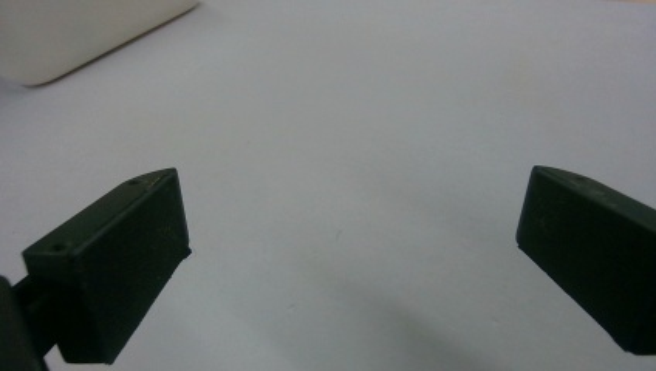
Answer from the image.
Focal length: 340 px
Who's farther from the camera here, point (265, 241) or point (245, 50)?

point (245, 50)

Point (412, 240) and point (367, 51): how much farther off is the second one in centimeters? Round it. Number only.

13

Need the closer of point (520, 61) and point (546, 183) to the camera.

point (546, 183)

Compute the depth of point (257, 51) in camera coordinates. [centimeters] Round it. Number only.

32

